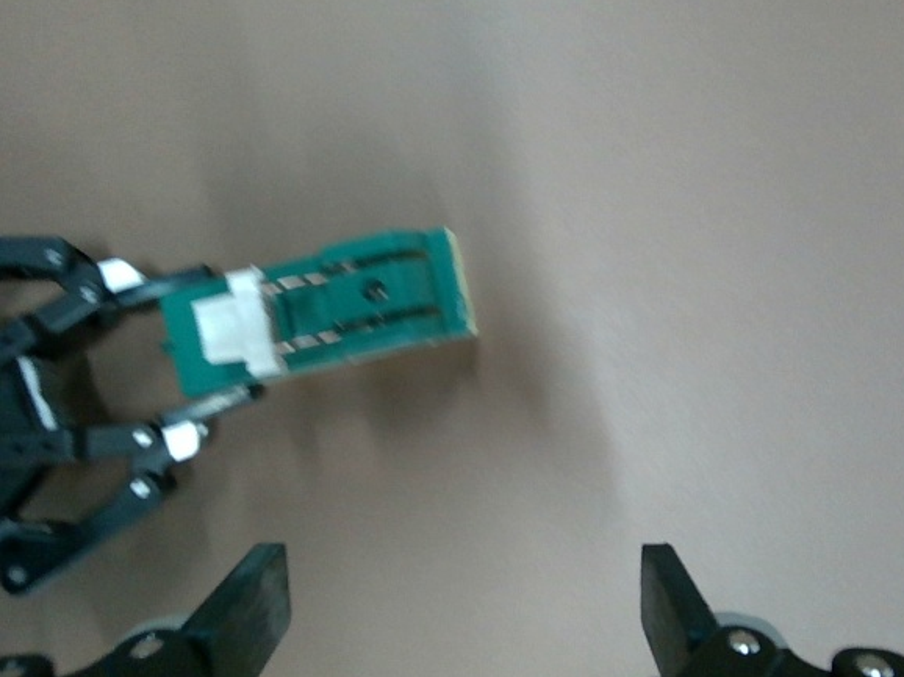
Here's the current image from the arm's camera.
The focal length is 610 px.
The narrow dark-green load switch located at <383, 294> — depth, in mm? Return JSON.
Answer: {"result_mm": 222}
What's the sideways correction so the jaws line up with the narrow dark-green load switch located at <383, 294>, in mm? Return JSON. Positive means right.
Answer: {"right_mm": -33}
